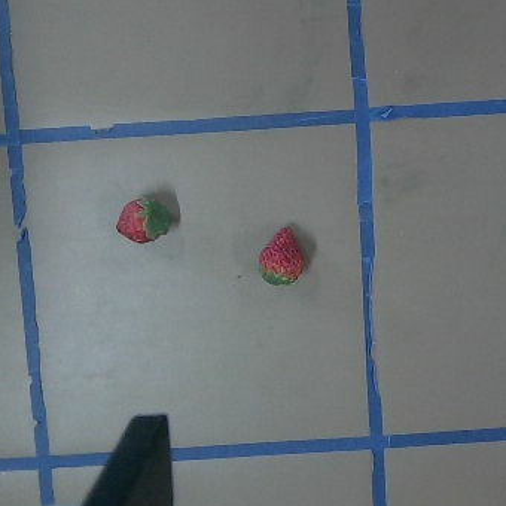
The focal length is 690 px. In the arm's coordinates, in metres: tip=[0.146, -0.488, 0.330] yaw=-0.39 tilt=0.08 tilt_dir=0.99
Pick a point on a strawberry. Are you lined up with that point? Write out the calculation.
Strawberry: pixel (280, 259)
Going straight down, the gripper lands at: (339, 249)
Error right in the picture ~ -0.041 m
Error up in the picture ~ -0.003 m
Picture right, in the arm's axes = (cos(yaw), sin(yaw)) = (cos(-0.39), sin(-0.39)) = (0.925, -0.380)
Picture up, in the arm's axes = (-sin(yaw), cos(yaw)) = (0.380, 0.925)
Move = error right * picture right + error up * picture up = -0.041 * (0.925, -0.380) + (-0.003) * (0.380, 0.925) = (-0.039, 0.013) m
New position = tip + move = (0.146, -0.488) + (-0.039, 0.013) = (0.107, -0.475) m
Length of the move = sqrt((-0.039)**2 + 0.013**2) = 0.041 m
Lined up (within 0.02 m)? 0.041 >= 0.02, so no
